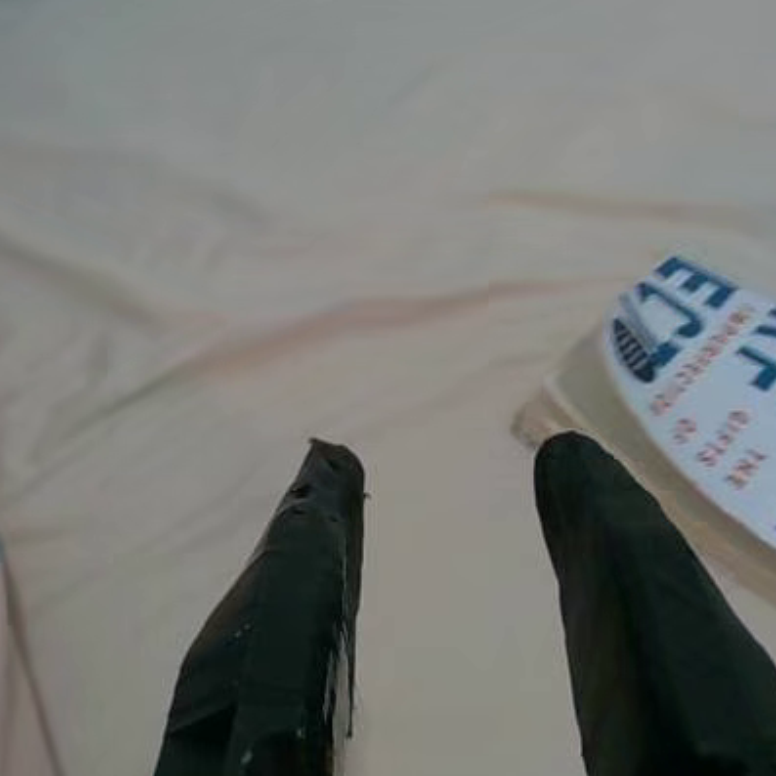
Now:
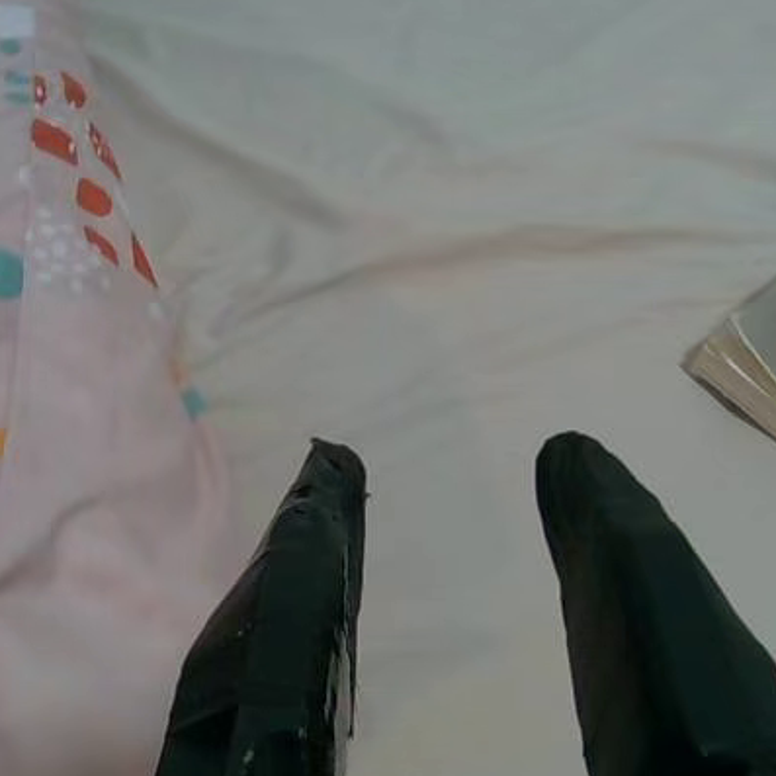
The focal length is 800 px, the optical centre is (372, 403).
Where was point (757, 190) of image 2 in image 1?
[581, 232]
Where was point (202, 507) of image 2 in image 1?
out of view
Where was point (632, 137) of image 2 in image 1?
[455, 192]
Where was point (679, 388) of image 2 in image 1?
[508, 455]
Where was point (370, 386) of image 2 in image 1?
[194, 495]
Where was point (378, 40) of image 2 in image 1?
[201, 121]
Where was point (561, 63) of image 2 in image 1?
[384, 123]
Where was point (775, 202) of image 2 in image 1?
[599, 243]
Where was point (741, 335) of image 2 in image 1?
[558, 396]
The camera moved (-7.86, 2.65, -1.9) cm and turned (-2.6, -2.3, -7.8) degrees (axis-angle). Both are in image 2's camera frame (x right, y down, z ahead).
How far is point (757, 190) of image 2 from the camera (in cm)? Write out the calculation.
Match in image 1: (581, 232)
Lens distortion: small
Corrected for the turn = (581, 232) rotated by (2.6, 2.3, 7.8) degrees = (642, 224)
Parallax in x = 642 - 757 = -115 px
Pixels from centre = 642 - 372 = 270 px
Depth = (focal length · move right - pixels from centre · move ahead) / parallax = (800 · (-7.86) - 270 · (-1.9)) / (-115) = (-6288 - (-513)) / (-115) = -5775 / (-115) = 50.2 cm
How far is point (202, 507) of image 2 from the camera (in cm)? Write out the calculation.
Match in image 1: out of view, so can't triangulate
Estimated depth ≈ 30.0 cm
